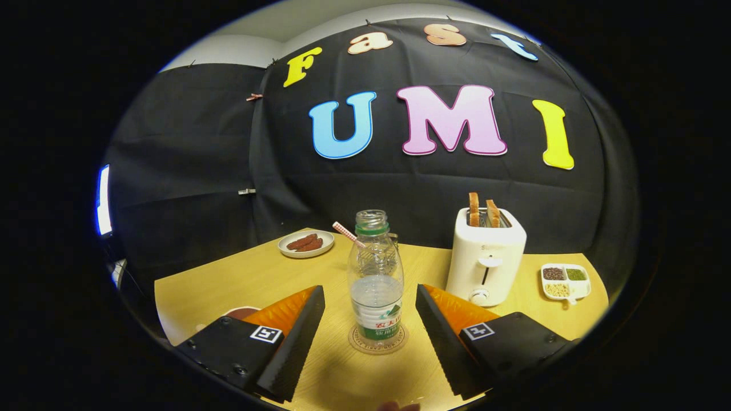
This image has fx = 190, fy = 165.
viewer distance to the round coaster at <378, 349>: 7.0 inches
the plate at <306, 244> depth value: 23.5 inches
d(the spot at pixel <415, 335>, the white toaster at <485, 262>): 5.9 inches
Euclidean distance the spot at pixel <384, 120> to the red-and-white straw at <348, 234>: 18.8 inches
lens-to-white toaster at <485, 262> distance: 8.1 inches
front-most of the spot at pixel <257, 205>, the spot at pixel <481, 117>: The spot at pixel <481, 117>
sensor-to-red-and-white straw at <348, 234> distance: 15.0 inches
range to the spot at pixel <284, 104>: 31.0 inches
